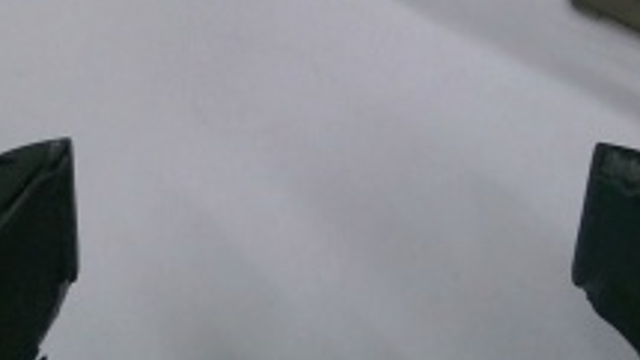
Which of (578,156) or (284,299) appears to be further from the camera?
(578,156)

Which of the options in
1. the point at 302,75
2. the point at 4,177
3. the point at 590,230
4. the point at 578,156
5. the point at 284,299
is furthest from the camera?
the point at 302,75

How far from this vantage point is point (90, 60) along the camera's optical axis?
0.207 meters

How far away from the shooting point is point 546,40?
0.654 ft

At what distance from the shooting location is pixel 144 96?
195 mm

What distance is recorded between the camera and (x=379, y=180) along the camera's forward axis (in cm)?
17.0

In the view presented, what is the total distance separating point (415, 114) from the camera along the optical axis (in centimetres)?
18.4

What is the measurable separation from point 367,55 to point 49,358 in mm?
122

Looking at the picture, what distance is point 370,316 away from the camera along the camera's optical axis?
14.7 centimetres

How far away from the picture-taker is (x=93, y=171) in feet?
0.582

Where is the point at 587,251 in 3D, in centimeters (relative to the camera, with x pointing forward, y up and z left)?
(9.9, -1.0, -3.9)

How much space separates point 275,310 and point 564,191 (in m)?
0.077

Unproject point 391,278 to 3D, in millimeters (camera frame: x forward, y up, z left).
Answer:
(153, -22, -16)

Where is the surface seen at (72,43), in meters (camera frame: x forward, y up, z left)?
(0.213, 0.047, 0.085)

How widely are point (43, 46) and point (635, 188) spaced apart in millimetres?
191

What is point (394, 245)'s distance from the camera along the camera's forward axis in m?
0.158

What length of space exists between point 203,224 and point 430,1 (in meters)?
0.108

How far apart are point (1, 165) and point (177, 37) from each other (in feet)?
0.457

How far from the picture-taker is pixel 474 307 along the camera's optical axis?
147 mm

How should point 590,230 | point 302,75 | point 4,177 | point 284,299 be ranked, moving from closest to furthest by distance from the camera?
point 4,177 < point 590,230 < point 284,299 < point 302,75

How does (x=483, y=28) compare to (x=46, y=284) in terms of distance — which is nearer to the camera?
(x=46, y=284)

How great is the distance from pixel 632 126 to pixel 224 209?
10.9 centimetres

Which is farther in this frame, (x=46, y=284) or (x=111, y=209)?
(x=111, y=209)
